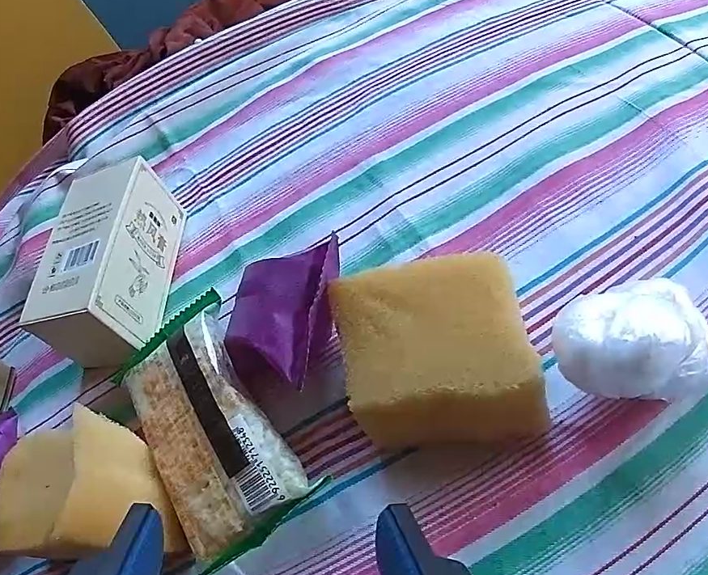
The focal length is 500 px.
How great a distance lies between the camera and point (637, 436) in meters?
0.148

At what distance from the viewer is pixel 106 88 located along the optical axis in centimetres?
48.8

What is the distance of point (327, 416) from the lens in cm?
18.6

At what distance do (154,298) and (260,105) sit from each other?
0.515ft

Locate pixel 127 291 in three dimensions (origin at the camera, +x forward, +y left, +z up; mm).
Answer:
(213, 103, 1)

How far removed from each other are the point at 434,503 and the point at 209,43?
36.7 cm

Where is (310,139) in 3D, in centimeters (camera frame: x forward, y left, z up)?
(28.2, 2.3, 8.7)

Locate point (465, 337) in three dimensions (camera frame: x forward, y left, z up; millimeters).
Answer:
(151, -35, -15)

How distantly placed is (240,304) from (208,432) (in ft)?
0.168

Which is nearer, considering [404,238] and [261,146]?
[404,238]

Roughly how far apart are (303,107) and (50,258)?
176 millimetres

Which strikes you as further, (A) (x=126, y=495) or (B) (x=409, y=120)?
(B) (x=409, y=120)

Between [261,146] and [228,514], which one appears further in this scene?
[261,146]

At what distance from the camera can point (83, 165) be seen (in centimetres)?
30.3

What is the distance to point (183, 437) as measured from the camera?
0.559 feet

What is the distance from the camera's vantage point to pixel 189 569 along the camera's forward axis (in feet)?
0.525

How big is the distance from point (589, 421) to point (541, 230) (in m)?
0.086

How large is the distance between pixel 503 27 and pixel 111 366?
0.329m

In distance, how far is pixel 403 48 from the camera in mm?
312

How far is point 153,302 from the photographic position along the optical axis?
23.3 cm

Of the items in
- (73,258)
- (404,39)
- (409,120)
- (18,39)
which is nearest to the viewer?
(73,258)

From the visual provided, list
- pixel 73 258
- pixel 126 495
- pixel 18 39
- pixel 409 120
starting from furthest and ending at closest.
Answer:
pixel 18 39, pixel 409 120, pixel 73 258, pixel 126 495

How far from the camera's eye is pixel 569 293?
18.7 cm
